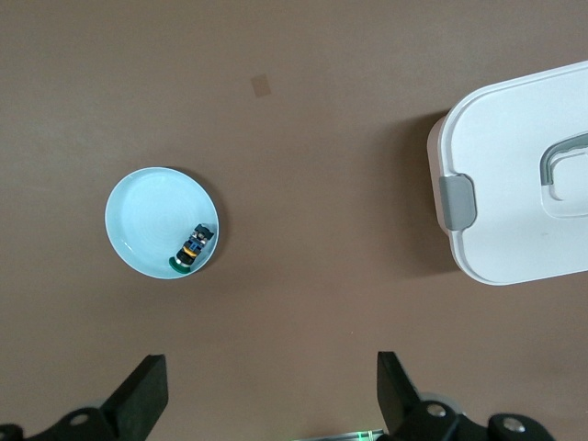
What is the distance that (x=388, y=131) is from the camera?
1.775 feet

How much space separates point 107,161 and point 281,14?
1.150 feet

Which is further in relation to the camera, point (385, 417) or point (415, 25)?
point (415, 25)

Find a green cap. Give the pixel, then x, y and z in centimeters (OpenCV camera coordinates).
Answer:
(178, 266), at (-19.1, 6.8, 57.3)

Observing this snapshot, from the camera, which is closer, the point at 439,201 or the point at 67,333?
the point at 439,201

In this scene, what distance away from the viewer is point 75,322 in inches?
25.16

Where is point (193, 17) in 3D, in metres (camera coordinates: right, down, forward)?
(-0.150, -0.300, 0.513)

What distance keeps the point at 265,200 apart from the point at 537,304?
0.490 meters

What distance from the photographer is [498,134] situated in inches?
15.39

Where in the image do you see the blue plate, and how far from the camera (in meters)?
[148, 206], 0.582 meters

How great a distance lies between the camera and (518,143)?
0.392m

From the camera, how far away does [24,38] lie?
529mm

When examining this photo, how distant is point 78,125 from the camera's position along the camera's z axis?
0.556 meters

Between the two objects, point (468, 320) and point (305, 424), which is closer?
point (468, 320)

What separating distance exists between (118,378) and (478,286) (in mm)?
670

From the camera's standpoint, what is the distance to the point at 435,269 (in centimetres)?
59.0

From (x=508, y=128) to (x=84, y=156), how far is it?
60.0 cm

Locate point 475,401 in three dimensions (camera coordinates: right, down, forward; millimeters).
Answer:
(327, 326, 647)

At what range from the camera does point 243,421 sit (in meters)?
0.677
